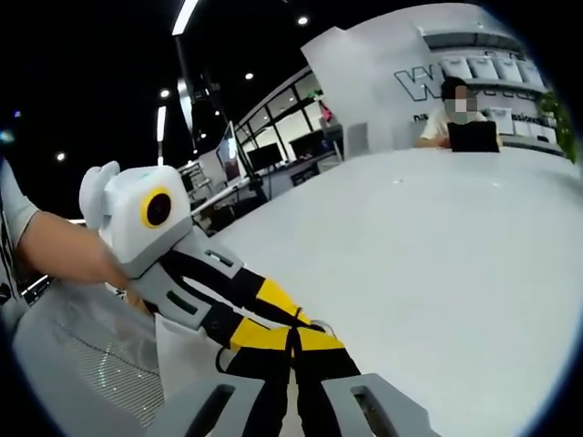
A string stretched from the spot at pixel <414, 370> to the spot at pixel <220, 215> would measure 3302 millimeters.
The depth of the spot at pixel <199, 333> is 102 millimeters.
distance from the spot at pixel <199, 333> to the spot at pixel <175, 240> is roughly 78 millimeters
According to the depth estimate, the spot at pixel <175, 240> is 138 millimeters from the camera.
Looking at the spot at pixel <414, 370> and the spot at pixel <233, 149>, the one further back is the spot at pixel <233, 149>.
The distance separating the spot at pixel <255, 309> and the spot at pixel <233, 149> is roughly 730 millimeters.
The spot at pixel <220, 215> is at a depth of 3094 millimeters.
